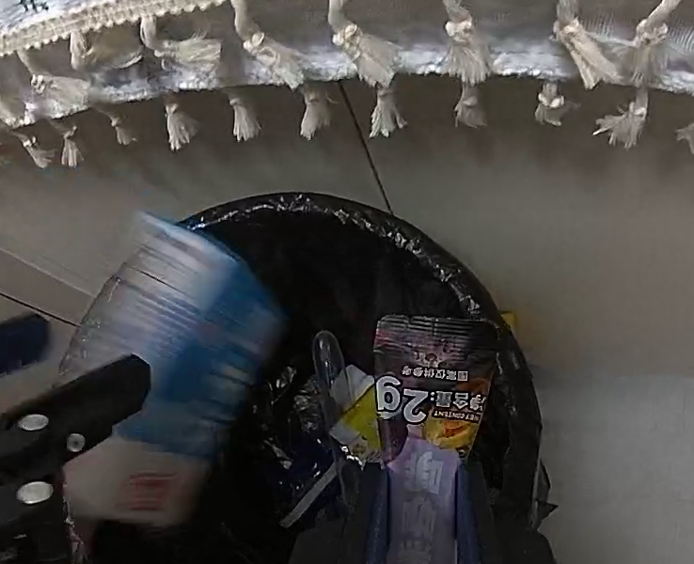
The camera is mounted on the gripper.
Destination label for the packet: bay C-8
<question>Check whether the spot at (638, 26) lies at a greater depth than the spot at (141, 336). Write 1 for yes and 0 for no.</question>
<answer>0</answer>
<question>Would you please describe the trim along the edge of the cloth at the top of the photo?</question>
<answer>The cloth is edged with cream-coloured knotted tassels.</answer>
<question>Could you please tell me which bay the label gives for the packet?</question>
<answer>The label gives bay C-8 for the packet.</answer>
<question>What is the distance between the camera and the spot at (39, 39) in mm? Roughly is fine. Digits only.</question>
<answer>171</answer>
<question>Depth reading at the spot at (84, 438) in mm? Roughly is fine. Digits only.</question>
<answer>140</answer>
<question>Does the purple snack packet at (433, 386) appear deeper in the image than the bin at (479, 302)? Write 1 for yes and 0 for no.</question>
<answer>0</answer>
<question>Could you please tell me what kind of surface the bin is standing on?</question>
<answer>It is standing on a pale tiled floor with dark lines between the tiles.</answer>
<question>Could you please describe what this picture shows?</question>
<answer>Seen from above, gripper jaws hold a small shiny packet over a black-lined bin containing some rubbish, with a blurry blue and white package to the left and a tasselled cloth along the top.</answer>
